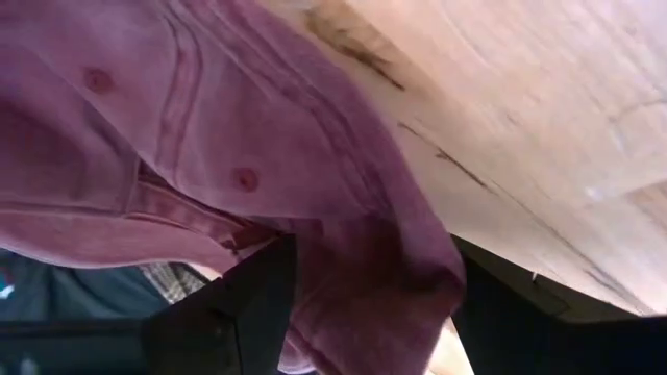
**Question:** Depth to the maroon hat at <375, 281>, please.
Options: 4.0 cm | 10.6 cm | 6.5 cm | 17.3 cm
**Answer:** 10.6 cm

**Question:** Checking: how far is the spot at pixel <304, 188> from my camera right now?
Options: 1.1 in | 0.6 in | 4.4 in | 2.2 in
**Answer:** 4.4 in

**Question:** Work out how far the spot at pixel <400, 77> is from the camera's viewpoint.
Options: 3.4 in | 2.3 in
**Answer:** 3.4 in

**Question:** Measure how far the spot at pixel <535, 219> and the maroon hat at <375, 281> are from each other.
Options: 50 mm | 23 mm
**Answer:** 50 mm

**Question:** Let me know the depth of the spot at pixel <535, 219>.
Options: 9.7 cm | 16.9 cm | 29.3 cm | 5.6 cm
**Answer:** 9.7 cm

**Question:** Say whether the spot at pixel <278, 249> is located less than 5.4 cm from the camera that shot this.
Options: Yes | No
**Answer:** No

